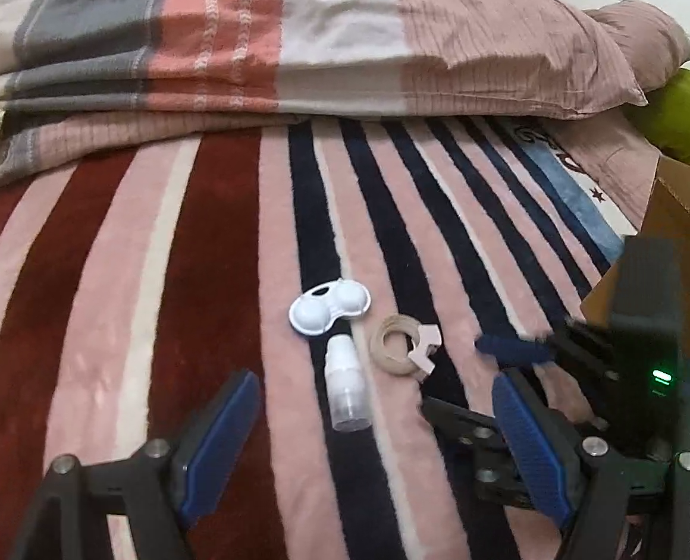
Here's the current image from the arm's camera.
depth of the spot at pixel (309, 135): 425 millimeters
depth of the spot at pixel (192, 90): 346 millimeters
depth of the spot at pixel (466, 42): 401 millimeters
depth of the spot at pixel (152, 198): 306 millimeters
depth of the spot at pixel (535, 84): 437 millimeters
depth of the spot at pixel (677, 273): 97 millimeters
